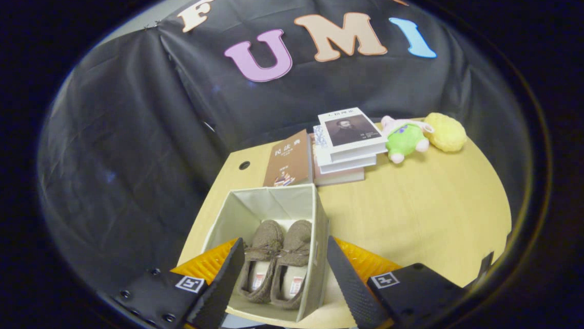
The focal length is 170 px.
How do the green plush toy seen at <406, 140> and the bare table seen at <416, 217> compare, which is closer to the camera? The bare table
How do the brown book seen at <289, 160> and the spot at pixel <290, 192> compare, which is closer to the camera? The spot at pixel <290, 192>
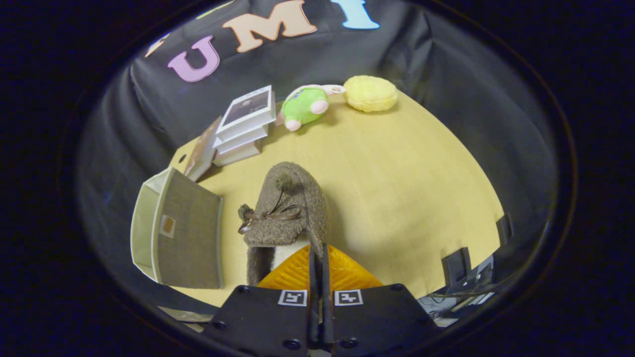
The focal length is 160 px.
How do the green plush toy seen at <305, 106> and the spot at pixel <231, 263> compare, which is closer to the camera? The spot at pixel <231, 263>
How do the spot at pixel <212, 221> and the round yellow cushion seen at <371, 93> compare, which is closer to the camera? The spot at pixel <212, 221>
